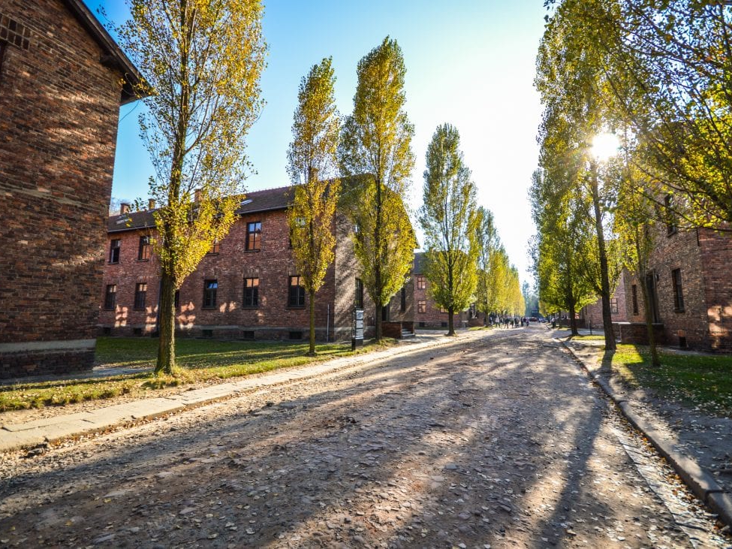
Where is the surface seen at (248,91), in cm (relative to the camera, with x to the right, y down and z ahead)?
(-328, -513, 1053)

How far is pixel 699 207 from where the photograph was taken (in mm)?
5543

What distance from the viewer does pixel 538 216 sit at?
29.1m

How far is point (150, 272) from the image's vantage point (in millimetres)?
26757

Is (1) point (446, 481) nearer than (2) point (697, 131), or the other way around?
(1) point (446, 481)

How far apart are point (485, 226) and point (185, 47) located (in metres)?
37.8

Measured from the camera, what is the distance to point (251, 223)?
2372 cm

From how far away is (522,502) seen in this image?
10.4ft

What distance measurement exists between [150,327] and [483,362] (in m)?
23.2

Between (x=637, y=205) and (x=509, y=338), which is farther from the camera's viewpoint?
(x=509, y=338)

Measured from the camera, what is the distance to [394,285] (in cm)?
1966

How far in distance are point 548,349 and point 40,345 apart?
18.0m

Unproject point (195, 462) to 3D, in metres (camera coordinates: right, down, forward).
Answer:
(-1.83, 2.03, 4.09)

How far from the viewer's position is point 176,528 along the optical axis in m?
2.77

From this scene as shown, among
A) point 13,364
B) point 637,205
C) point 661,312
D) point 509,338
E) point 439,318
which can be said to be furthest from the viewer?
point 439,318

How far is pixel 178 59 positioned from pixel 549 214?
17.9 m

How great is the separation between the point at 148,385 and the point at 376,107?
1620cm

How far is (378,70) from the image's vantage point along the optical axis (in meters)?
19.0

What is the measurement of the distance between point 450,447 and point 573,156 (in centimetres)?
1439

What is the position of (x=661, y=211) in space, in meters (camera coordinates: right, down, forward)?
(4.96, -1.06, 6.02)

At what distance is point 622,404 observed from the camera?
6.42 meters

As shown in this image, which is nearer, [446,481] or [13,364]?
[446,481]

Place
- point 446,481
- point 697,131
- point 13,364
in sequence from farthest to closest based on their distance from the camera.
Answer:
point 13,364, point 697,131, point 446,481
